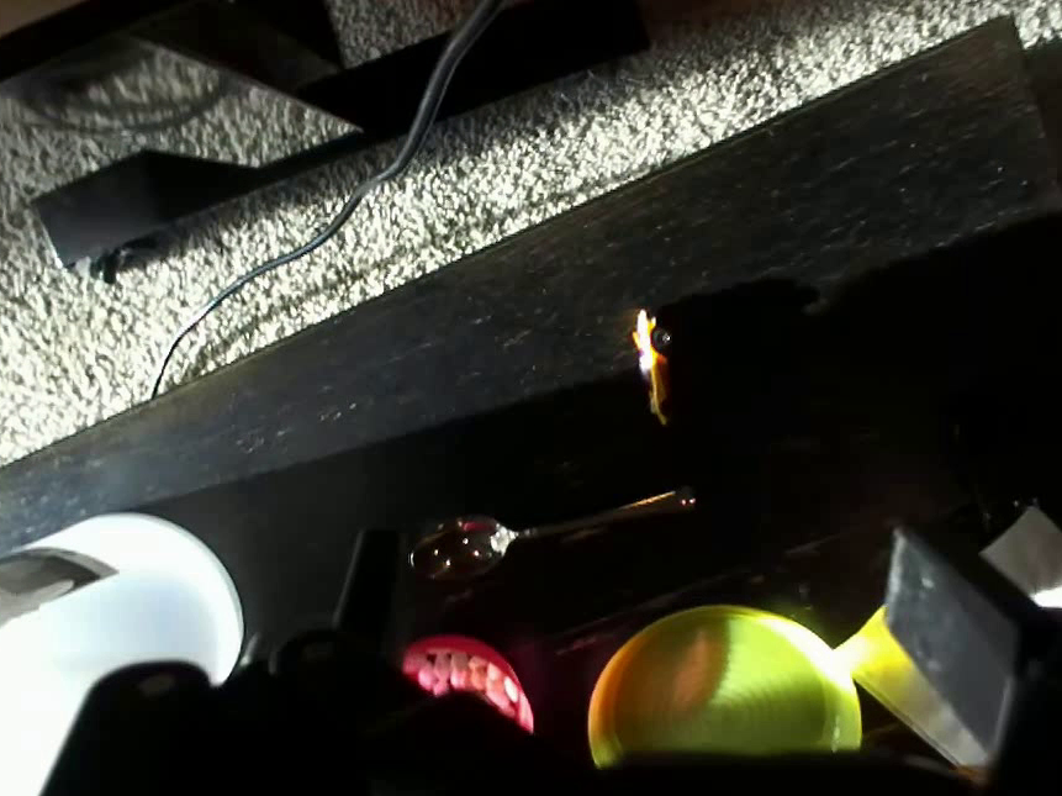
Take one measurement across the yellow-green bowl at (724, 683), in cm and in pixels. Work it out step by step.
Physical size ≈ 17.9 cm
Edges: (594, 691), (847, 673)
Size in pixels = √((847 − 594)² + (691 − 673)²) = 254 px
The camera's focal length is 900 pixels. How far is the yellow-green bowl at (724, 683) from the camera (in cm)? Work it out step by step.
Depth = focal length × physical size ÷ size in pixels = 900 × 17.9 ÷ 254 = 63.4 cm
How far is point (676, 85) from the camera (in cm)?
97.0
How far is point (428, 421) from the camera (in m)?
0.623
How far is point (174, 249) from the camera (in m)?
1.046
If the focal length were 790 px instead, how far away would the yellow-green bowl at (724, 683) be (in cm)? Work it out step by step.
Depth = focal length × physical size ÷ size in pixels = 790 × 17.9 ÷ 254 = 55.7 cm
